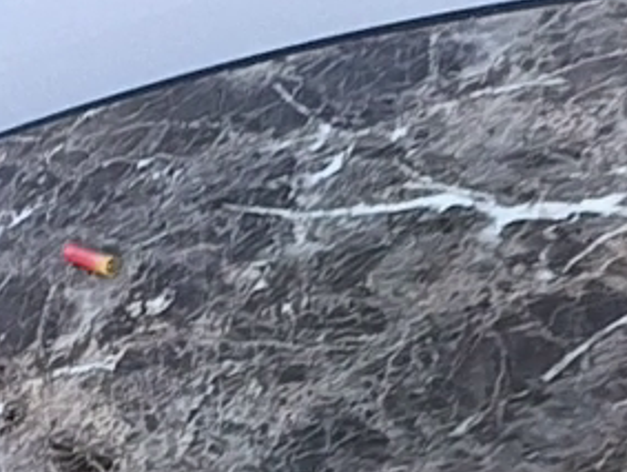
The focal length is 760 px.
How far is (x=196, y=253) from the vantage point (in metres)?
0.38

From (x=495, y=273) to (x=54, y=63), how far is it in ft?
1.22

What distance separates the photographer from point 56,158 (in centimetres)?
49.5

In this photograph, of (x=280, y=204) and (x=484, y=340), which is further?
(x=280, y=204)

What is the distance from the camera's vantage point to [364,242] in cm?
34.1

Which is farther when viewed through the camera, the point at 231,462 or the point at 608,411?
the point at 231,462

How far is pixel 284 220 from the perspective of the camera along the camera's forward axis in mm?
370

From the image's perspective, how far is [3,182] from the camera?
1.671 feet

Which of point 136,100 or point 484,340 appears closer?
point 484,340

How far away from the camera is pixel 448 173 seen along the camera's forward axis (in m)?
0.35

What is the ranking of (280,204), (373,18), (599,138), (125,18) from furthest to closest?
(125,18) > (373,18) > (280,204) > (599,138)

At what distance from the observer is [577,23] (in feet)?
1.24

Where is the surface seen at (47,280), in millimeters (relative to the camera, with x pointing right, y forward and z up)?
(-154, 422, -23)

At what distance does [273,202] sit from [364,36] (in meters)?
0.13

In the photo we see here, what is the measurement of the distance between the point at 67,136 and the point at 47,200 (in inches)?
2.28

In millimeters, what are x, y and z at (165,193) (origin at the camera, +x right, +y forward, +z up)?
(-83, 421, 24)

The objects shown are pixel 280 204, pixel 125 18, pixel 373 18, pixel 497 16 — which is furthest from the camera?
pixel 125 18

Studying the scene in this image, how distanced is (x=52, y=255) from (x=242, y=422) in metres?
0.19

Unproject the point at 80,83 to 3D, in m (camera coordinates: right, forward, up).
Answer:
(-0.171, 0.535, 0.113)

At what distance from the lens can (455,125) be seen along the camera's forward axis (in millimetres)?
364

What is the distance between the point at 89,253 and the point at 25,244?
7.6 cm

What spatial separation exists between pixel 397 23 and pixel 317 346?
9.08 inches

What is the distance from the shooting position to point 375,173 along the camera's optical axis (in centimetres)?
36.4
